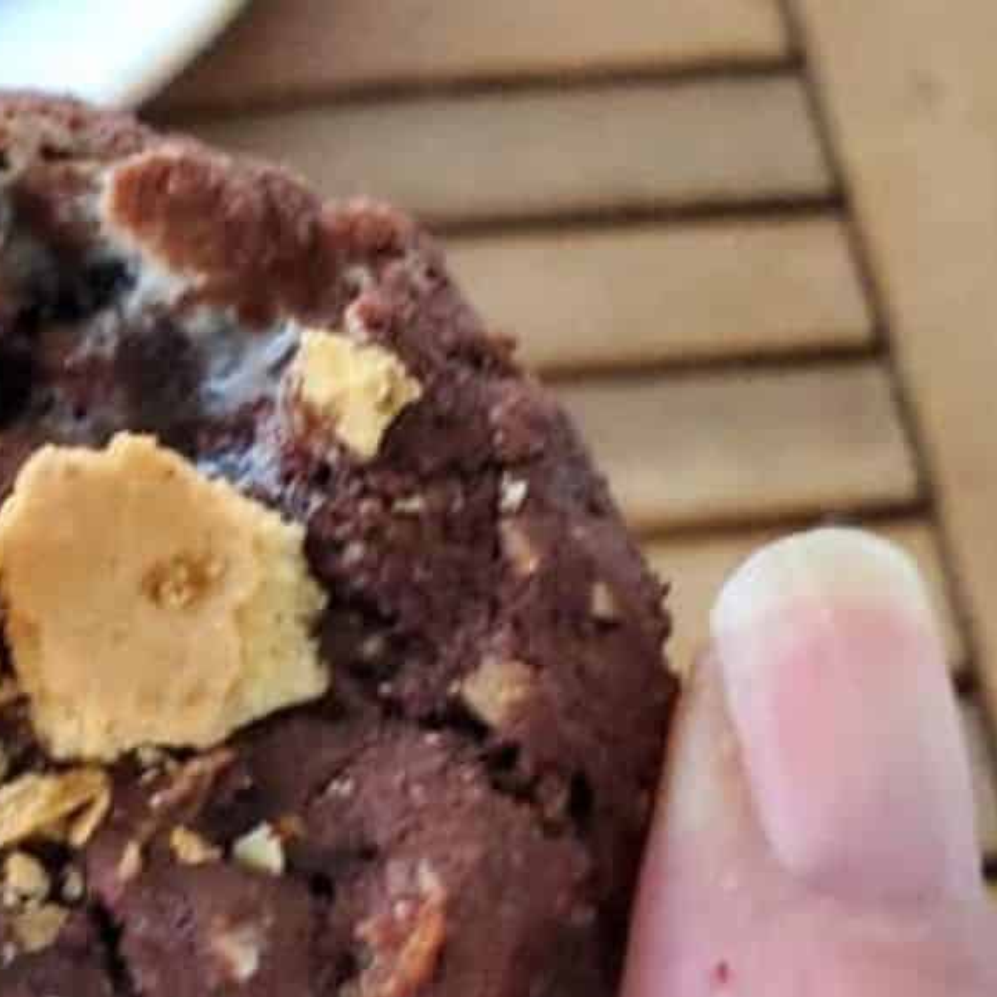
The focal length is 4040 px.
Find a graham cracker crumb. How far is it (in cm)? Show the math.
Pixel: (151, 603)
Opposite edges: (11, 497), (289, 705)
Span in pixels = √((289 − 11)² + (705 − 497)²) = 347 px
Physical span ≈ 1.7 cm
Depth = focal length × physical span ÷ span in pixels = 4040 × 1.7 ÷ 347 = 19.8 cm
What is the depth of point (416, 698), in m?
0.201
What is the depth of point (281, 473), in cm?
20.5
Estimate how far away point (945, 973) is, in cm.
20.9
